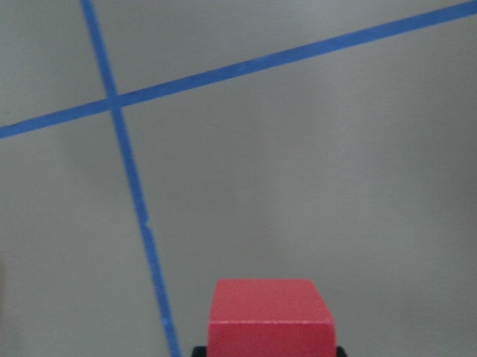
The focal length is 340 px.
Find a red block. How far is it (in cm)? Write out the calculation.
Location: (261, 317)
Opposite edges: (209, 317), (332, 317)
Apparent span = 332 - 209 = 123 px
Actual span ~ 4.8 cm
Distance from the camera = focal length * actual span / apparent span = 340 * 4.8 / 123 = 13.3 cm
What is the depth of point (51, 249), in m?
0.307
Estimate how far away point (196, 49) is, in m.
0.279
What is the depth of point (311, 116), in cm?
27.1
